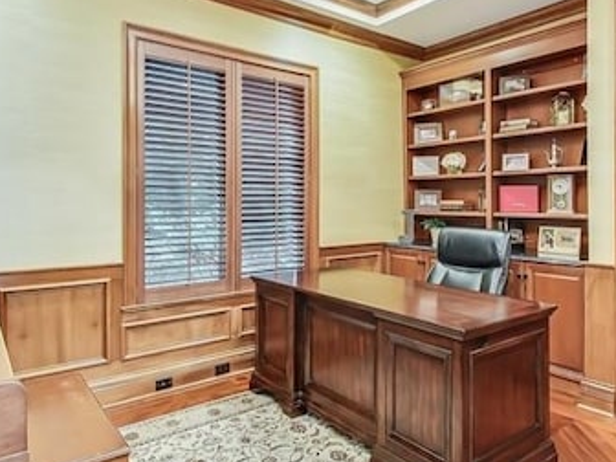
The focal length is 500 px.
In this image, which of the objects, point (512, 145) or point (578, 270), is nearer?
point (578, 270)

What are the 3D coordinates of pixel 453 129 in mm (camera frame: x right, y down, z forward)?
(1409, -997, 4823)

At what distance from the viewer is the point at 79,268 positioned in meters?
3.06

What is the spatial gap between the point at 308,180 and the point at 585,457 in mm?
2647

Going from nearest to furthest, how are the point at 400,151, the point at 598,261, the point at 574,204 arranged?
the point at 598,261 < the point at 574,204 < the point at 400,151

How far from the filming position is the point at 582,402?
324cm

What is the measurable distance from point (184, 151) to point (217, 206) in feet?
1.55

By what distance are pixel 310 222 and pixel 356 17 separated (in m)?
1.80

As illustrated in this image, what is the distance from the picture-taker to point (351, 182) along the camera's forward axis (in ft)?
14.9

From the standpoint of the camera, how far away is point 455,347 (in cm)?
205

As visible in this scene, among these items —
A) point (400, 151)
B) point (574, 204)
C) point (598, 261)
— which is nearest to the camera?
point (598, 261)

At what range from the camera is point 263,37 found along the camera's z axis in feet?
12.6

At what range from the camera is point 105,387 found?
10.4 ft

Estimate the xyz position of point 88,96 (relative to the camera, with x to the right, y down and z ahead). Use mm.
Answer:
(-1358, -840, 3041)

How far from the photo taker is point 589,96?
315 centimetres

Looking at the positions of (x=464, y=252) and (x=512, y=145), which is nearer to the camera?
(x=464, y=252)

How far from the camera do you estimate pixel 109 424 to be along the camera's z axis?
1.80 m

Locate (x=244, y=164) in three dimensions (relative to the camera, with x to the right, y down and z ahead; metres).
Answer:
(-0.49, -0.52, 3.81)

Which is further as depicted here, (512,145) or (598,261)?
(512,145)

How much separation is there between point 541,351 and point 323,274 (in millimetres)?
1455

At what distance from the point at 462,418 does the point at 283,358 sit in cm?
136

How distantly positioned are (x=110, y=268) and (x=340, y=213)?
205 centimetres

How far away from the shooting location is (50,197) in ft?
9.63
